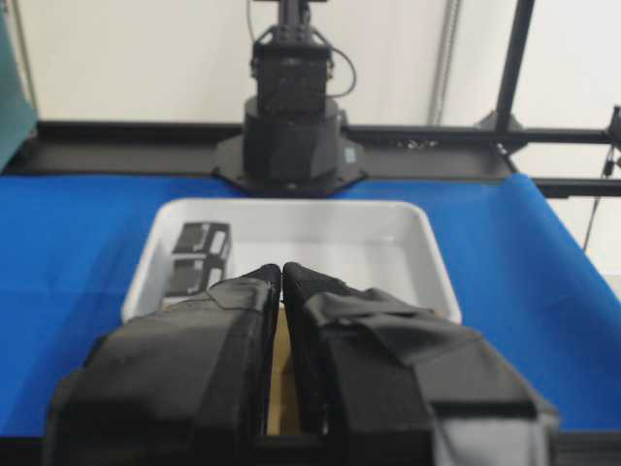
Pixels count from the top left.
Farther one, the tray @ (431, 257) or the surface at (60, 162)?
The surface at (60, 162)
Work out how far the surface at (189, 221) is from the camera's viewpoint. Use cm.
57.5 cm
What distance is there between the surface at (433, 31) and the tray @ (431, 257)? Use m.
0.807 m
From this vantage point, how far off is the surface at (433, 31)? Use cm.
120.9 cm
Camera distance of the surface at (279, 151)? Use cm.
60.7 cm
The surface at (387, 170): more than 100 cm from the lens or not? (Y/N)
N
